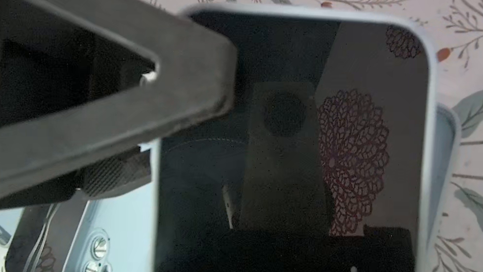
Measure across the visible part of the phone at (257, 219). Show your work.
Real size ~ 7.0 cm
Opposite edges: (157, 213), (427, 230)
Size in pixels = sqrt((427 - 157)**2 + (230 - 213)**2) = 271 px
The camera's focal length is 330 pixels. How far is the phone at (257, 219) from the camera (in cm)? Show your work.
Distance = focal length * real size / size in pixels = 330 * 7.0 / 271 = 8.5 cm
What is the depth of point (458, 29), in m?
0.173
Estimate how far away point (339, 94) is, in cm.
8.5
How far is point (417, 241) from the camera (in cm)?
8.6
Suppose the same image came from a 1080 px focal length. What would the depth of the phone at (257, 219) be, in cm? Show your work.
Distance = focal length * real size / size in pixels = 1080 * 7.0 / 271 = 27.9 cm
